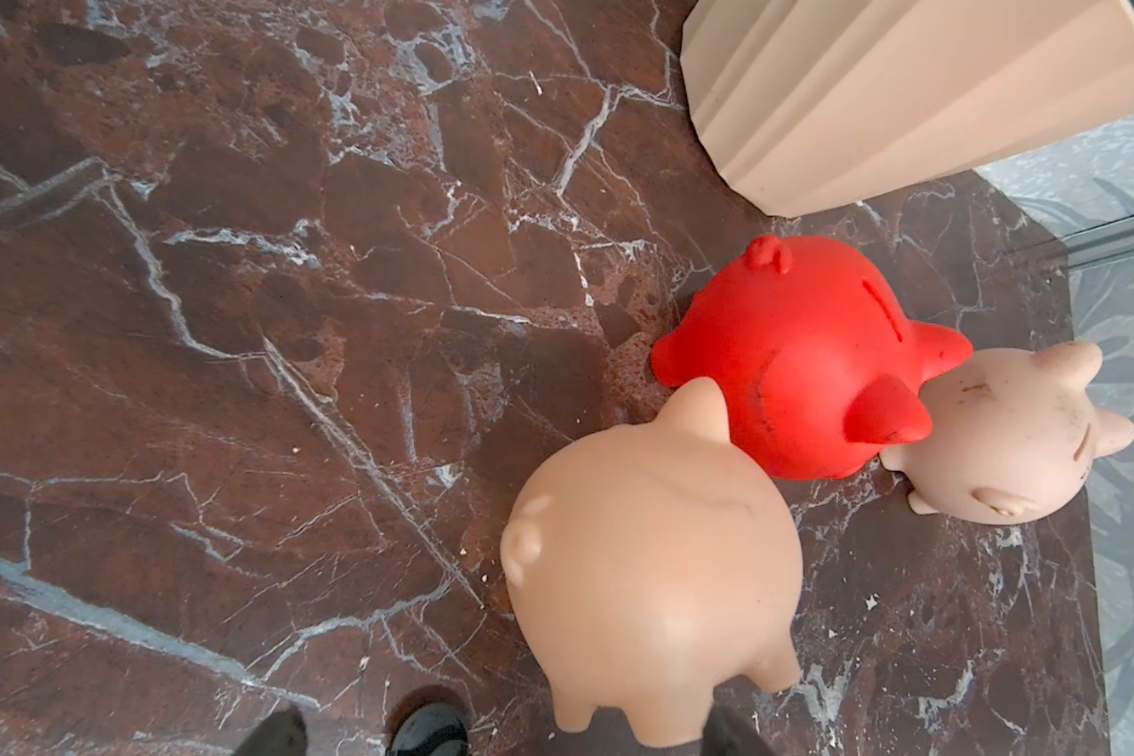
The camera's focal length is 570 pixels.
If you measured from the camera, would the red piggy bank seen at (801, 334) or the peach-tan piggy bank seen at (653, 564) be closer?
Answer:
the peach-tan piggy bank
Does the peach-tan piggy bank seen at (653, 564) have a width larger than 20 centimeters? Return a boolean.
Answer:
false
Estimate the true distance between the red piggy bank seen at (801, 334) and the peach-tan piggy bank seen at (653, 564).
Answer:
approximately 5.2 inches
